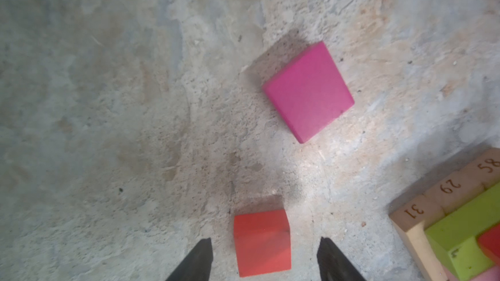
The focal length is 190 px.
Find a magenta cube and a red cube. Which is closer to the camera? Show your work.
Magenta cube: pixel (308, 92), depth ≈ 8.1 cm
Red cube: pixel (261, 242), depth ≈ 10.3 cm
Comparison: 8.1 < 10.3
Closer to the camera: magenta cube
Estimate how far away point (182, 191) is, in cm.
10.6
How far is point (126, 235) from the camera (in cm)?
11.0
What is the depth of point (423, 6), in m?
0.091
